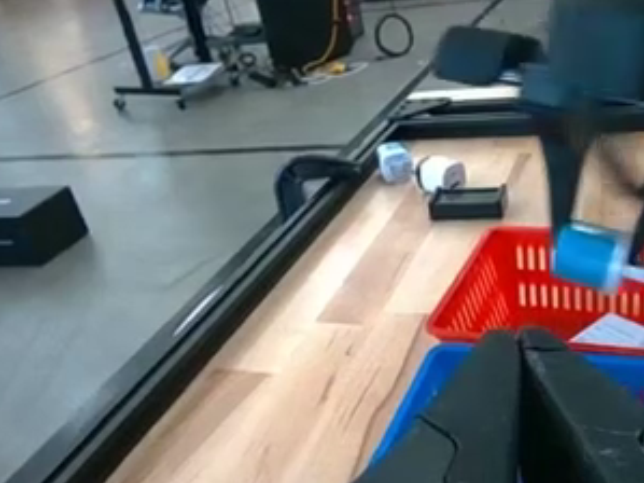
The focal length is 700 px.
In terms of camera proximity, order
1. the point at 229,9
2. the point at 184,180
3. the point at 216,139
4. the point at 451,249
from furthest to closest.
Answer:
the point at 229,9
the point at 216,139
the point at 184,180
the point at 451,249

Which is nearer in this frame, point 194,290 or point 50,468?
point 50,468

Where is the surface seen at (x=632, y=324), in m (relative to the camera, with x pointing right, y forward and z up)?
(0.165, 0.351, -0.045)

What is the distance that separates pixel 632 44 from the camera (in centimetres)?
23.2

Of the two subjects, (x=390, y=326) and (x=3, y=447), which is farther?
(x=3, y=447)

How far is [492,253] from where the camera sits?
16.26 inches

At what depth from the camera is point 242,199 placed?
9.114 ft

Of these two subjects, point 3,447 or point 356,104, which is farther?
point 356,104

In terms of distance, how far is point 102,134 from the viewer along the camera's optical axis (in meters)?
3.924

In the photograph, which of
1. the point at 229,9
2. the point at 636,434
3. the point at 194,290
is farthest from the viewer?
the point at 229,9

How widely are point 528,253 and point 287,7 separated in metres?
3.666

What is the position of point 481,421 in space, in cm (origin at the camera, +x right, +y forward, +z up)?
(1.7, 7.1, -1.9)

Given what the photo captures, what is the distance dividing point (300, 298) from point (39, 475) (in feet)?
0.644

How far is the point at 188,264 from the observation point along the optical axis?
7.853 ft

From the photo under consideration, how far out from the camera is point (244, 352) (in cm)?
46.7

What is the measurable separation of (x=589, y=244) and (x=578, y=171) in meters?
0.037

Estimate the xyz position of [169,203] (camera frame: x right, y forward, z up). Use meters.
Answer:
(-0.582, 2.893, 0.150)

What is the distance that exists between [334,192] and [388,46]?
3770 mm

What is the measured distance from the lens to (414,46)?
13.529ft

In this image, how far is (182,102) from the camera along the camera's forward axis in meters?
4.183

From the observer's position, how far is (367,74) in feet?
13.040

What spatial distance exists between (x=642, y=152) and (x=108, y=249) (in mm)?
2306

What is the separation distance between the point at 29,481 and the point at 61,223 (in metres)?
2.504
